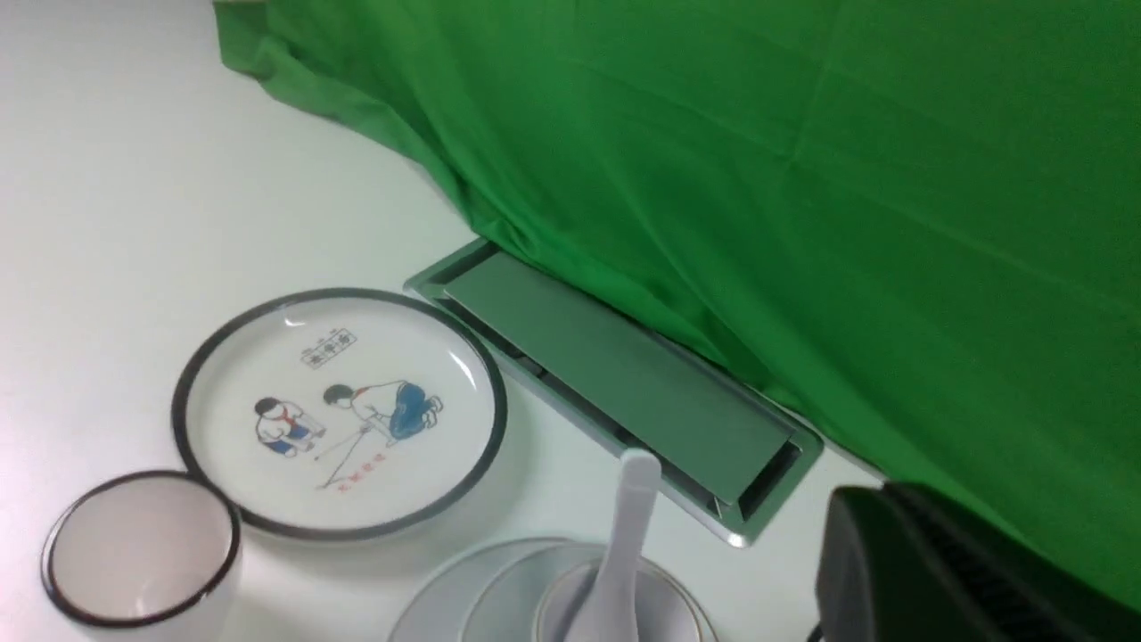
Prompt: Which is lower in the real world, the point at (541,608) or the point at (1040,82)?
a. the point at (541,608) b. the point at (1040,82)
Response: a

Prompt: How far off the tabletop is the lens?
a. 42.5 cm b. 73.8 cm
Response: a

